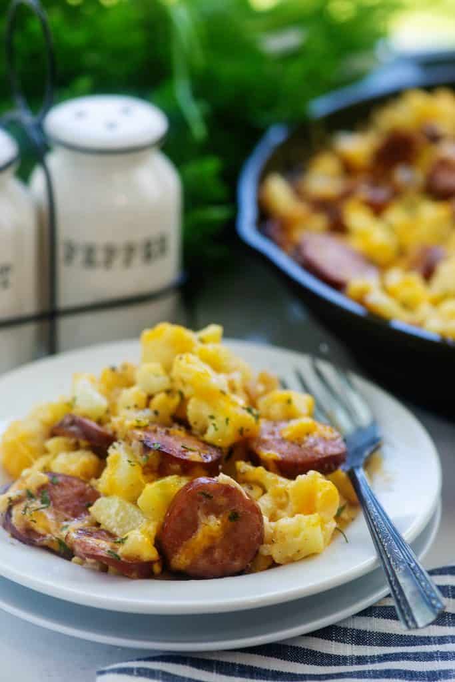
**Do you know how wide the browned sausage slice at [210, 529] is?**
approximately 3.9 cm

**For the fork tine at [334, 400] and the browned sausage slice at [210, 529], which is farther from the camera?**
the fork tine

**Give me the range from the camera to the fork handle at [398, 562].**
approximately 61.5 cm

